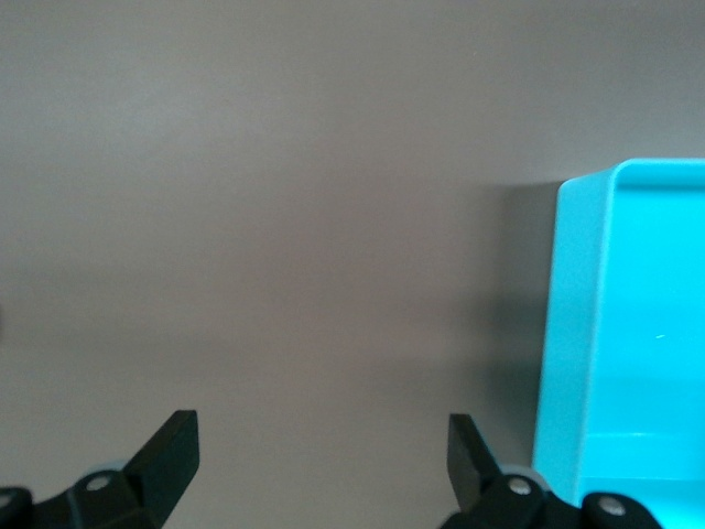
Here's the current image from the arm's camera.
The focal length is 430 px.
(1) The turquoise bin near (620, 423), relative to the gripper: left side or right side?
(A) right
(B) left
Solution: A
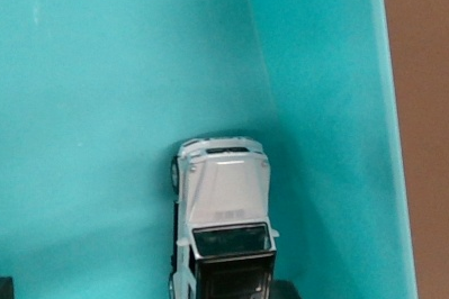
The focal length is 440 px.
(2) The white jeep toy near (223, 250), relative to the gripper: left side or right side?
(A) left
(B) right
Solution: B
